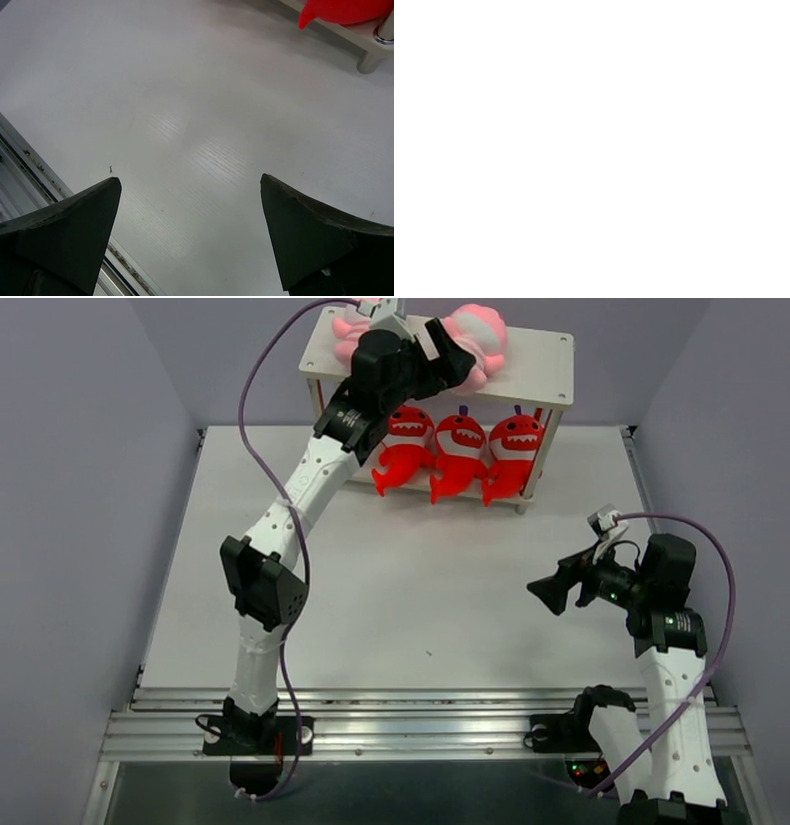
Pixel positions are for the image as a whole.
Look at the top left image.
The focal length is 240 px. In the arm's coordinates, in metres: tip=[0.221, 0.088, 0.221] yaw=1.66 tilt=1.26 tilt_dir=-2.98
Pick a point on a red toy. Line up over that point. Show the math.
Red toy: at (345, 11)
Going straight down, the gripper lands at: (229, 216)
Error right in the picture ~ 0.160 m
Error up in the picture ~ 0.215 m
Picture right, in the arm's axes = (cos(yaw), sin(yaw)) = (cos(1.66), sin(1.66)) = (-0.089, 0.996)
Picture up, in the arm's axes = (-sin(yaw), cos(yaw)) = (-0.996, -0.089)
Move = error right * picture right + error up * picture up = 0.160 * (-0.089, 0.996) + 0.215 * (-0.996, -0.089) = (-0.228, 0.140) m
Goal = tip + move = (0.221, 0.088) + (-0.228, 0.140) = (-0.007, 0.228) m
Length of the move = sqrt((-0.228)**2 + 0.140**2) = 0.268 m
Lined up before moving (within 0.02 m)? 0.268 >= 0.02, so no
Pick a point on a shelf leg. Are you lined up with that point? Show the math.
Shelf leg: at (372, 58)
Going straight down, the gripper lands at: (229, 216)
Error right in the picture ~ 0.206 m
Error up in the picture ~ 0.189 m
Picture right, in the arm's axes = (cos(yaw), sin(yaw)) = (cos(1.66), sin(1.66)) = (-0.089, 0.996)
Picture up, in the arm's axes = (-sin(yaw), cos(yaw)) = (-0.996, -0.089)
Move = error right * picture right + error up * picture up = 0.206 * (-0.089, 0.996) + 0.189 * (-0.996, -0.089) = (-0.207, 0.188) m
Goal = tip + move = (0.221, 0.088) + (-0.207, 0.188) = (0.014, 0.276) m
Length of the move = sqrt((-0.207)**2 + 0.188**2) = 0.280 m
Lined up (within 0.02 m)? 0.280 >= 0.02, so no
